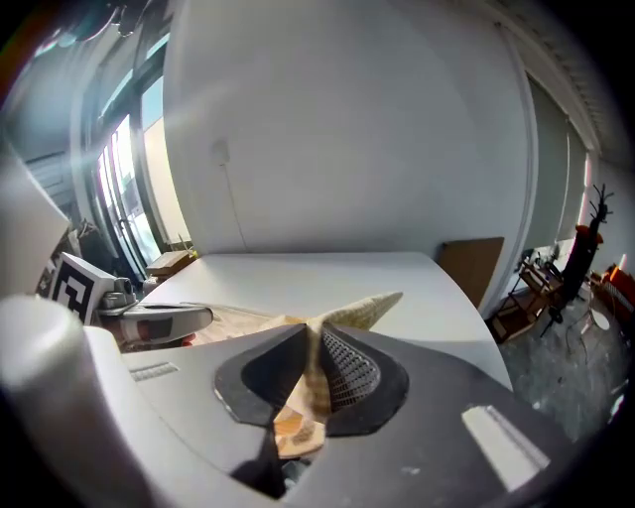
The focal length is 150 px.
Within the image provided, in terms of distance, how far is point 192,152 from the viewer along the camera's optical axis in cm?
55.4

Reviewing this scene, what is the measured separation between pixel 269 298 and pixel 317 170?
0.52 meters

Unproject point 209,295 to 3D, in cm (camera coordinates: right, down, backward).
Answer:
(-38.9, 15.8, -46.0)

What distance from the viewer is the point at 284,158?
0.57 metres

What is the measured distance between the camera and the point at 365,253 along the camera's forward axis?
1.976ft

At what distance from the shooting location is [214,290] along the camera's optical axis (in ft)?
1.58

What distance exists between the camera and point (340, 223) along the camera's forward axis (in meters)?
0.67

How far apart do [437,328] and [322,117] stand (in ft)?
2.55

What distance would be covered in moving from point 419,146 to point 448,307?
623mm

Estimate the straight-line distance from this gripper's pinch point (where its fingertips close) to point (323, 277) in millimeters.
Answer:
387

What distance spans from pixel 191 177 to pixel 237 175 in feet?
0.99

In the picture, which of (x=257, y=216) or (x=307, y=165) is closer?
(x=307, y=165)

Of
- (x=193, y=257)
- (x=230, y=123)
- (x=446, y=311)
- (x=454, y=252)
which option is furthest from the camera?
(x=193, y=257)

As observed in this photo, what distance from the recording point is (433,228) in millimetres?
636

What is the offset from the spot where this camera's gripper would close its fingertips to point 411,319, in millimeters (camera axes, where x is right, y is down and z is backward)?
(223, 107, -191)

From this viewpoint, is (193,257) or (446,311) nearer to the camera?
(446,311)

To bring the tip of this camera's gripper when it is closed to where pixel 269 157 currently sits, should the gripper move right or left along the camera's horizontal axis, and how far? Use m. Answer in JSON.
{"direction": "left", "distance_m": 0.203}

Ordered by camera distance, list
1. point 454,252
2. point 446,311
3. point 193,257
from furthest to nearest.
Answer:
1. point 193,257
2. point 454,252
3. point 446,311

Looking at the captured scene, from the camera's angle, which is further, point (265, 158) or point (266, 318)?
point (265, 158)

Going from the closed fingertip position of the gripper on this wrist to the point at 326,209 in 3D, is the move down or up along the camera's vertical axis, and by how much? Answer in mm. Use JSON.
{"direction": "up", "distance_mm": 236}

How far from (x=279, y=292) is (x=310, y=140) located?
0.59 m

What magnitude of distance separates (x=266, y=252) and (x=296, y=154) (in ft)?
1.63

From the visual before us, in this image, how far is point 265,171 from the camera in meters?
0.60

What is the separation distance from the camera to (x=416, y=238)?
666mm

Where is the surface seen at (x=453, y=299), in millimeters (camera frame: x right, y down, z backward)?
(367, 130, -313)

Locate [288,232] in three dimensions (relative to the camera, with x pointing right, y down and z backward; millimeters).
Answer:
(-144, -90, -711)

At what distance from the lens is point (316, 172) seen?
583 mm
